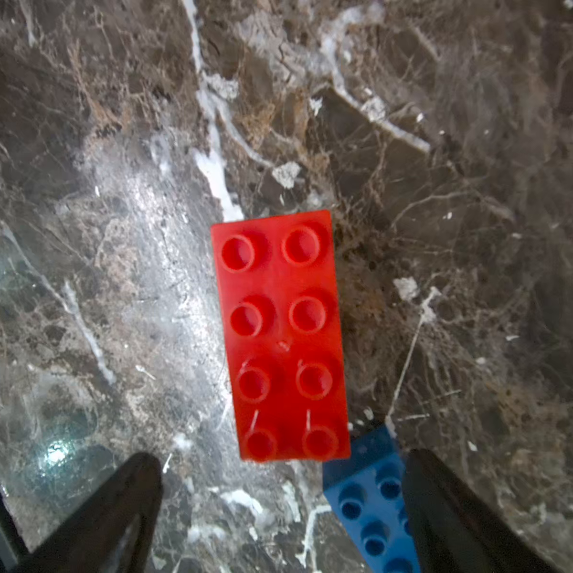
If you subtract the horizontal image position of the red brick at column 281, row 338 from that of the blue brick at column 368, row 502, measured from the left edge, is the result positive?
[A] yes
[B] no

[A]

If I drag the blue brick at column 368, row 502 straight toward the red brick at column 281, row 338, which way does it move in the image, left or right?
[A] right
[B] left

[B]

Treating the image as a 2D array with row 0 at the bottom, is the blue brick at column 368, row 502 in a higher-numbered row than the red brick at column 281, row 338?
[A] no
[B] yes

[A]

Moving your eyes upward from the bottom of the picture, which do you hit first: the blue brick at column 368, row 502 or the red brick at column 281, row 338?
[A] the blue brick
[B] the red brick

[A]

